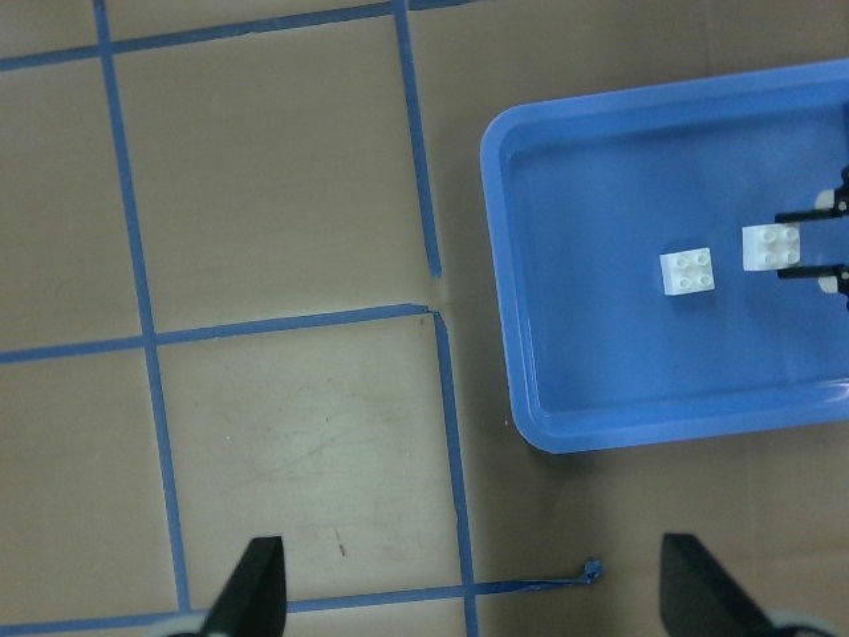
What's the left-right separation from the fingertips to the white block at (687, 272)?
It comes to 18.6 cm to the right.
The gripper should point straight at the blue tray at (605, 182). How far must it move in each in-plane direction?
12.7 cm to the right and 13.0 cm up in the gripper frame.
Homework: in the wrist camera image, how far above or below the gripper axis is the white block at (687, 272)?
About 5.9 cm up.
Please tell me the depth of the white block at (687, 272) as seen from the camera.
Close to 47.6 cm.
